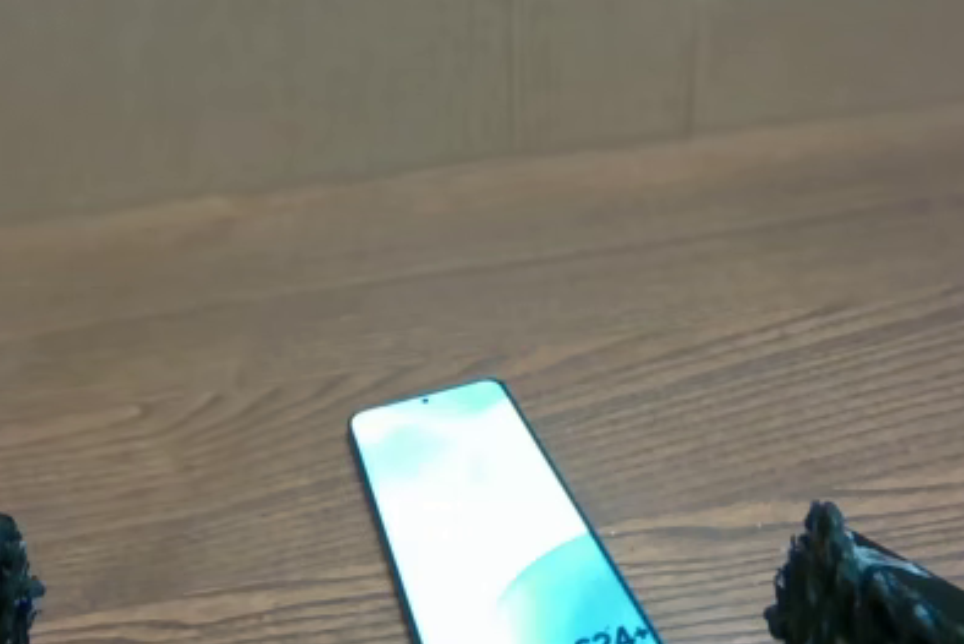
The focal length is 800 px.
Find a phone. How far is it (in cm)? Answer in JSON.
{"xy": [534, 635], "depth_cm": 25.8}
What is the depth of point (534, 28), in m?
0.57
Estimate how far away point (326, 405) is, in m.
0.38
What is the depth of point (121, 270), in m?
0.51
